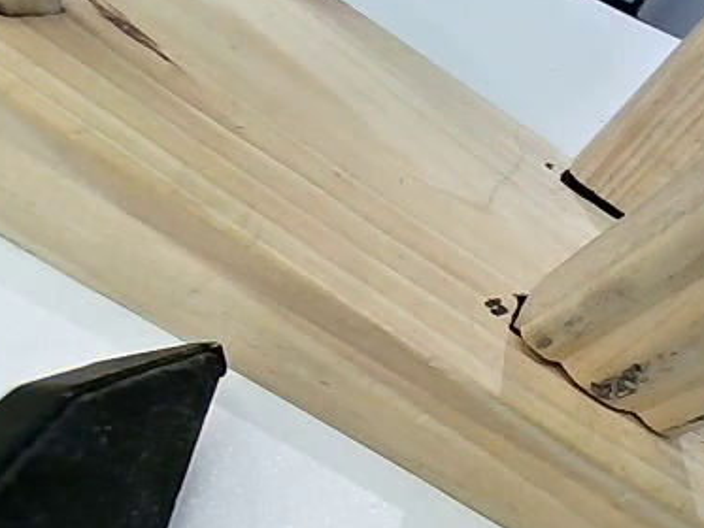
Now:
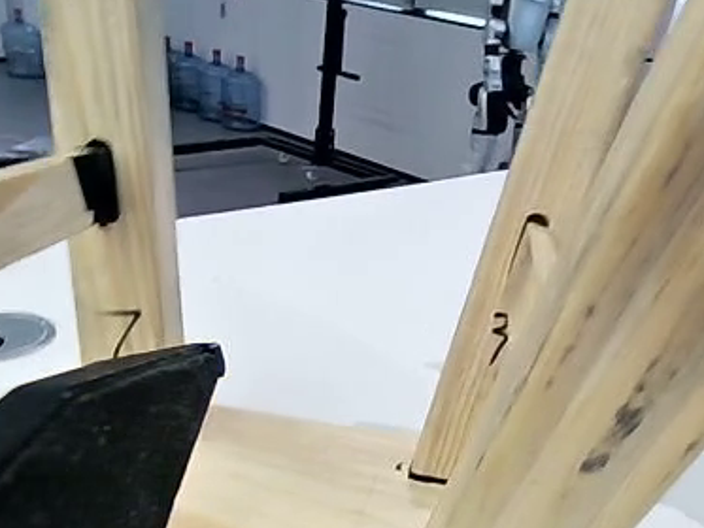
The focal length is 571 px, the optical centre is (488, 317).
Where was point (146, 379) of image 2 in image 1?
on the gripper
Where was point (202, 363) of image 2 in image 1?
on the gripper
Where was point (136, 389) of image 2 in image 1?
on the gripper
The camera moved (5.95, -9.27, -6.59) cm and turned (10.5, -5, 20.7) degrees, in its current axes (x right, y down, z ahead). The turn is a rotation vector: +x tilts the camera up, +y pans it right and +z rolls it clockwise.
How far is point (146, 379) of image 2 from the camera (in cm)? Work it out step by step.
In image 1: it moves with the camera, so can't triangulate
Depth by eye ≈ 7.8 cm
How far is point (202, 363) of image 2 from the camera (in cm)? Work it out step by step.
In image 1: it moves with the camera, so can't triangulate
Depth by eye ≈ 9.4 cm
